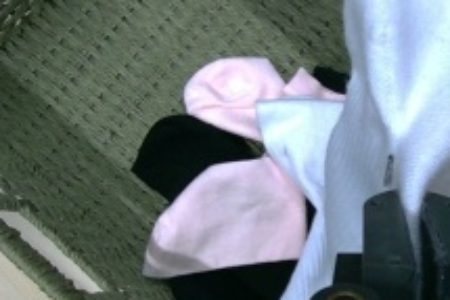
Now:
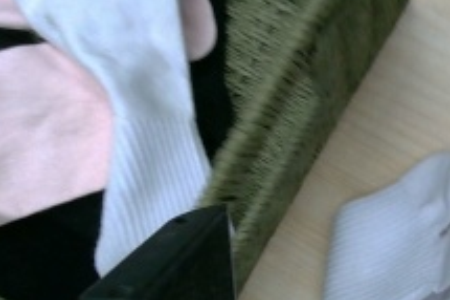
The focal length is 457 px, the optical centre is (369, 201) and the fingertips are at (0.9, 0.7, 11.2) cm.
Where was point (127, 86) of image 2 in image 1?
[327, 208]
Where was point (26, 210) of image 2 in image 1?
[221, 264]
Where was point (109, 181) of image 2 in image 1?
[301, 266]
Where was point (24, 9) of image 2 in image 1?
[265, 136]
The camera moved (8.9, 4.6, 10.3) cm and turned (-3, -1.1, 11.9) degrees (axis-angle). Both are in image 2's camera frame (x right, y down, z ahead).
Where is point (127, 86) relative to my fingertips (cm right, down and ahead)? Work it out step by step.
Same point in image 1: (327, 208)
Lens distortion: small
Without the rotation = (327, 208) rotated by (3, 1.1, -11.9) degrees = (336, 192)
Parallax in x = 336 - 127 = 209 px
Pixels from centre = 336 - 369 = -33 px
Depth = (focal length * move right - pixels from centre * move ahead) / parallax = (457 * 8.9 - (-33) * 10.3) / 209 = (4067.3 - (-339.9)) / 209 = 4407.2 / 209 = 21.1 cm
Right of the camera = (x - centre x) * depth / focal length = (127 - 369) * 21.1 / 457 = -11.2 cm
Down from the camera = (y - centre y) * depth / focal length = (86 - 201) * 21.1 / 457 = -5.3 cm
From the fingertips = (right, down, depth) - fingertips = (-11.2, -5.3, 21.1) - (0.9, 0.7, 11.2) = (-12.1, -6.0, 9.9) cm
Would the fingertips close on that exact spot? no
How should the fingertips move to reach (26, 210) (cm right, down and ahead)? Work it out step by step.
Same point in image 1: (221, 264)
Lens distortion: small
Without the rotation = (221, 264) rotated by (3, 1.1, -11.9) degrees = (245, 267)
Parallax in x = 245 - 26 = 219 px
Pixels from centre = 245 - 369 = -124 px
Depth = (focal length * move right - pixels from centre * move ahead) / parallax = (457 * 8.9 - (-124) * 10.3) / 219 = (4067.3 - (-1277.2)) / 219 = 5344.5 / 219 = 24.4 cm
Right of the camera ~ -18.6 cm
Down from the camera ~ 0.5 cm
From the fingertips = (right, down, depth) - fingertips = (-18.6, 0.5, 24.4) - (0.9, 0.7, 11.2) = (-19.5, -0.2, 13.2) cm
Would the fingertips close on that exact spot? no
